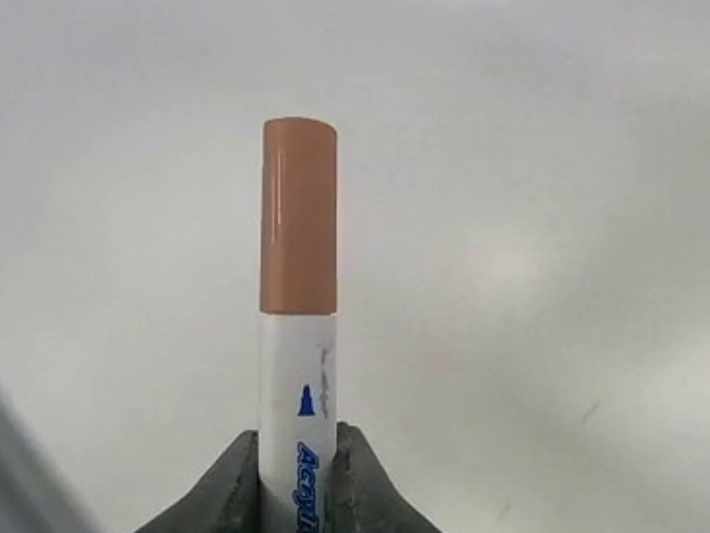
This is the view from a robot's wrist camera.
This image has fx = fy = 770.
The held pen at (298, 395) sits 12 cm from the camera.
Between the spot at (378, 522) and the spot at (197, 273), the one lying at greater depth is the spot at (197, 273).
Measured in 3D, the distance from the spot at (197, 273) to the held pen at (298, 395) is 25 cm.
The spot at (627, 203) is at a depth of 27 cm.
In the comparison between the spot at (687, 88) and the spot at (76, 41), the closer to the camera is the spot at (687, 88).
